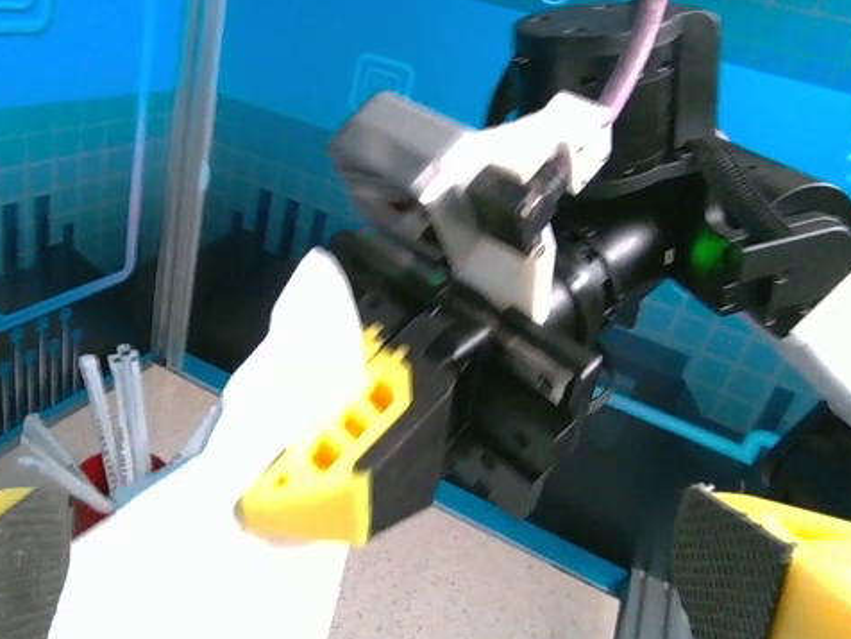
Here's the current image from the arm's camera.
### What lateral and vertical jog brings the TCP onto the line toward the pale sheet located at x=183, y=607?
0.050 m to the left and 0.093 m down

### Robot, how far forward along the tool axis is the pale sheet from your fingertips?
0.057 m

